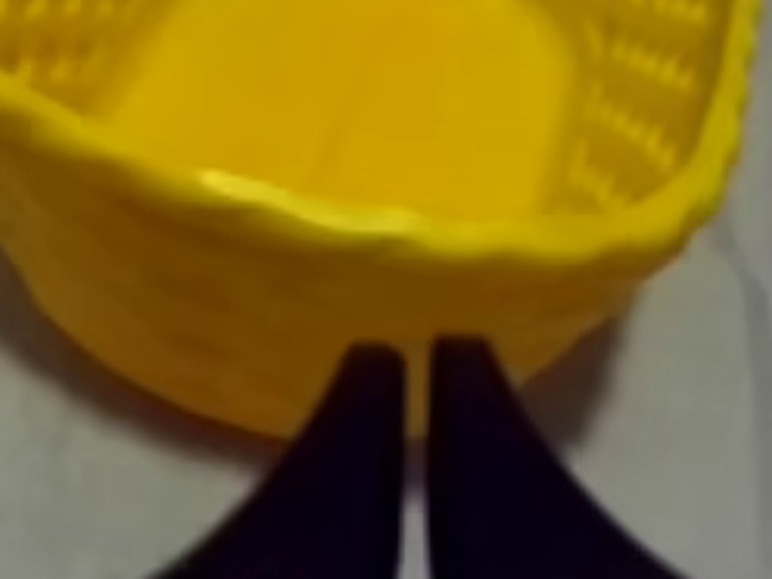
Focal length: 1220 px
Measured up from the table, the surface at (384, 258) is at 0.101 m.
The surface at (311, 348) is 0.063 m above the table.
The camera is 0.264 m above the table.
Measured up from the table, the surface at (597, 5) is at 0.023 m.
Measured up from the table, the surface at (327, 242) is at 0.103 m.
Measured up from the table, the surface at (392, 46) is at 0.000 m.
